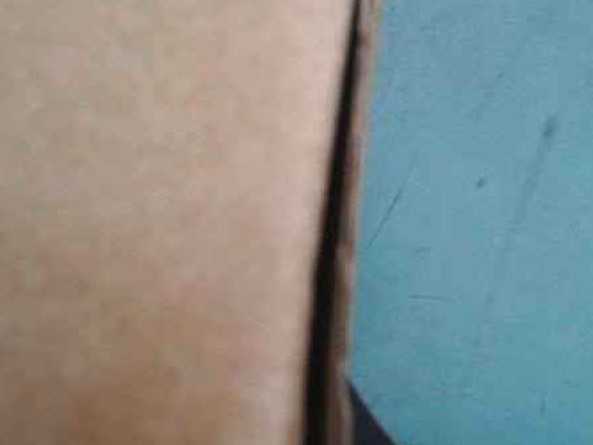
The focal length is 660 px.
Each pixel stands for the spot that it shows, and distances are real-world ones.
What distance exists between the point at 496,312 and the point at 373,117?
0.101 metres

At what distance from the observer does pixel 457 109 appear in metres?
0.290

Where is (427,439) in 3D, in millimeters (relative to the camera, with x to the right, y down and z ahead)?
(57, 95, 291)

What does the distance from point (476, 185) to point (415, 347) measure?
76 millimetres

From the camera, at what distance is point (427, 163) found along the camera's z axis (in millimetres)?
290

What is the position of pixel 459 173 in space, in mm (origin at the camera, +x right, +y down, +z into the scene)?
(71, -21, 290)

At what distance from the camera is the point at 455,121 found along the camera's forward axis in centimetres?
29.0

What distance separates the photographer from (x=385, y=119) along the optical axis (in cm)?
28.9

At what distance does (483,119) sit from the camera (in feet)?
0.953

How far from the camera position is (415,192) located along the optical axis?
0.290m

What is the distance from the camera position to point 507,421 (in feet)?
0.958

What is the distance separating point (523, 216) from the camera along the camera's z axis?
11.48 inches

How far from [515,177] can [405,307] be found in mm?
74

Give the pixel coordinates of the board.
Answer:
(95, 260)

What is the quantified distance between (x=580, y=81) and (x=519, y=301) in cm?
9.9
